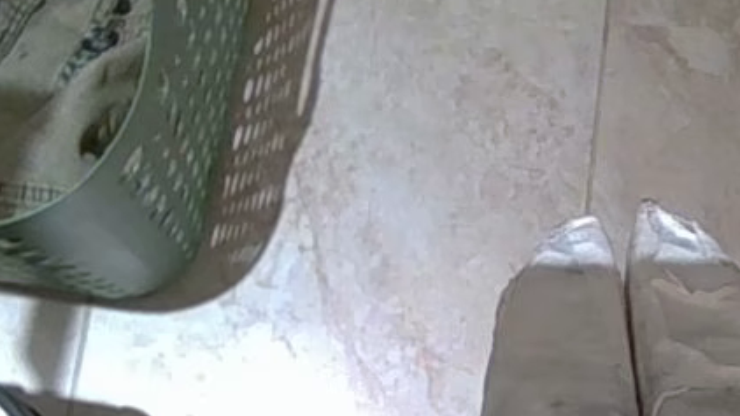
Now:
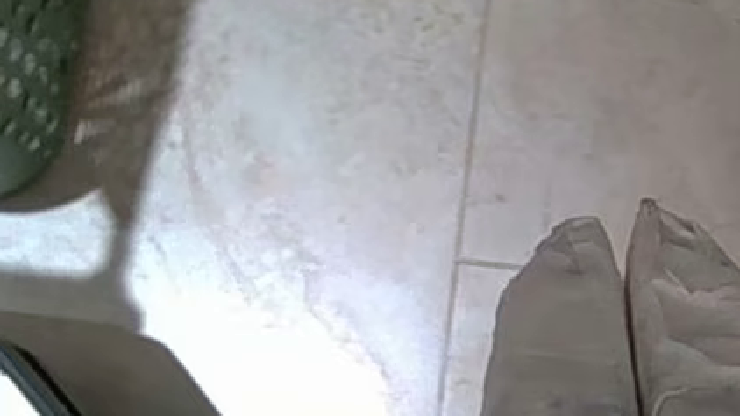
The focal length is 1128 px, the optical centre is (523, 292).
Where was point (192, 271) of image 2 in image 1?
[320, 368]
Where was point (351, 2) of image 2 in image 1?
[470, 116]
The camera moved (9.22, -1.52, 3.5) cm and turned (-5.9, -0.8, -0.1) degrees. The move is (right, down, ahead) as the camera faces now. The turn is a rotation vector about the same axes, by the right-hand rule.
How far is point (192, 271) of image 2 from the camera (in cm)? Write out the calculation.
In image 1: (320, 368)
Lens distortion: small
Without the rotation = (320, 368) rotated by (5.9, 0.8, 0.1) degrees = (337, 251)
Parallax in x = 337 - 192 = 145 px
Pixels from centre = 337 - 523 = -186 px
Depth = (focal length * move right - pixels from centre * move ahead) / parallax = (1128 * 9.22 - (-186) * 3.5) / 145 = (10400.16 - (-651)) / 145 = 11051.16 / 145 = 76.2 cm
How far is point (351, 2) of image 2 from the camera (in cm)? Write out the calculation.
In image 1: (470, 116)
Lens distortion: small
Without the rotation = (470, 116) rotated by (5.9, 0.8, 0.1) degrees = (485, -5)
Parallax in x = 485 - 351 = 134 px
Pixels from centre = 485 - 523 = -38 px
Depth = (focal length * move right - pixels from centre * move ahead) / parallax = (1128 * 9.22 - (-38) * 3.5) / 134 = (10400.16 - (-133)) / 134 = 10533.16 / 134 = 78.6 cm
